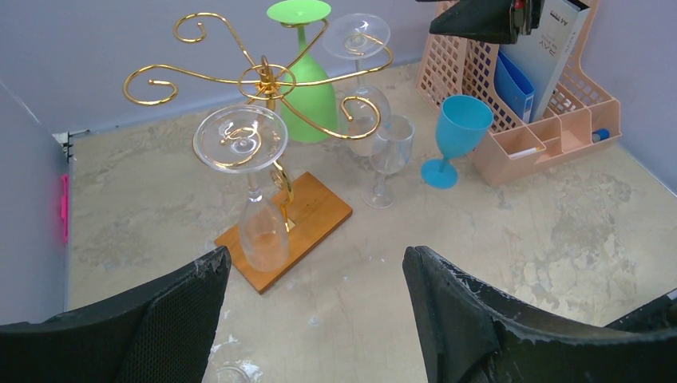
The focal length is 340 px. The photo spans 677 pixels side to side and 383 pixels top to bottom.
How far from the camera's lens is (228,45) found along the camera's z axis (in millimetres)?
705

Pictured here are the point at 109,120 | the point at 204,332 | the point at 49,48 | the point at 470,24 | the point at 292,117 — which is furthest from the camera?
the point at 109,120

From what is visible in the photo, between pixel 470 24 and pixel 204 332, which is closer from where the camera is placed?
pixel 204 332

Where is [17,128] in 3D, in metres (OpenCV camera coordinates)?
(-0.568, -0.116, 0.591)

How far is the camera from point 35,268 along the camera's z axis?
51.4 centimetres

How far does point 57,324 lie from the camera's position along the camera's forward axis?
6.8 centimetres

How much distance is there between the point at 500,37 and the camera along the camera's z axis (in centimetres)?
33.6

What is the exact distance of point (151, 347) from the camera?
8.7 cm

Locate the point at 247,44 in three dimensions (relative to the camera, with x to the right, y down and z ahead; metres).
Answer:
(-0.202, -0.317, 0.719)

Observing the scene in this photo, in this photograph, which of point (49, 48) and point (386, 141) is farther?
point (49, 48)

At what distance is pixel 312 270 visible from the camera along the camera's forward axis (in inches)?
22.32

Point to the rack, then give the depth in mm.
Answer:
(266,78), 330 mm

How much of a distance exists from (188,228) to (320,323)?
28.3 centimetres

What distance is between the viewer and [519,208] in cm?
65.6

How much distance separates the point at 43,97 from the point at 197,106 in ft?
0.890

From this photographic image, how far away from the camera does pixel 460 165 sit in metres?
0.709

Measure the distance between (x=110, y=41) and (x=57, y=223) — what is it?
34.0 cm

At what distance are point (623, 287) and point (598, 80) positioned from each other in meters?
0.516
